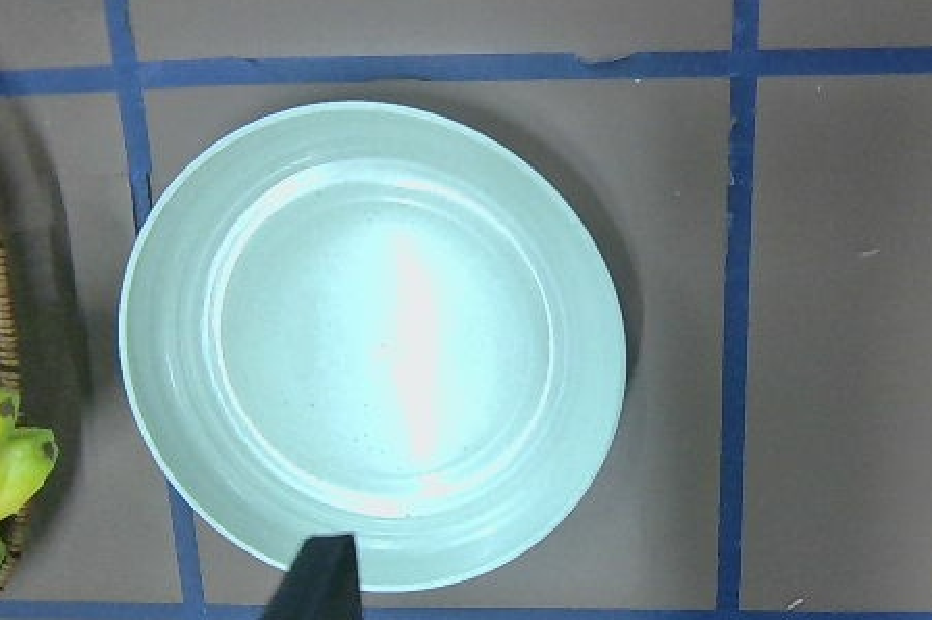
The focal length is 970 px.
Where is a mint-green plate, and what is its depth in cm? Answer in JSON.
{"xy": [371, 325], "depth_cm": 39.7}
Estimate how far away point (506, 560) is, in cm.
39.7
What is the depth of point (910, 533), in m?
0.42
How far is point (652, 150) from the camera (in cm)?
37.8
